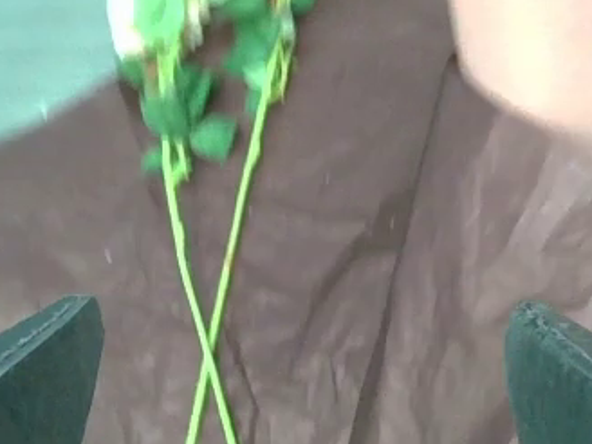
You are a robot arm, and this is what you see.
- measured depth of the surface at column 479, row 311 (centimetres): 36.1
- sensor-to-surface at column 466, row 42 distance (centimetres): 35.3
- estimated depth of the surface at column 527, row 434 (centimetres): 13.4
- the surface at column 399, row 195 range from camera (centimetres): 49.9
